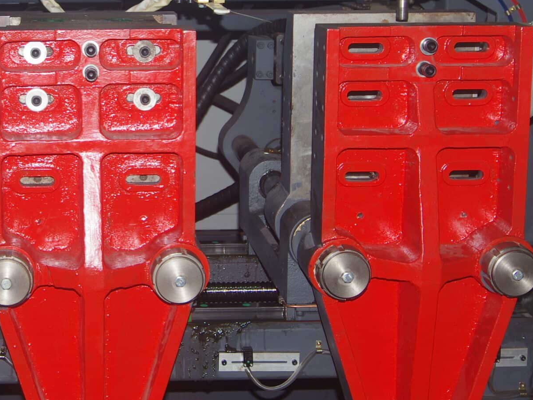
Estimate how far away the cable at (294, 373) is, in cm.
234.9
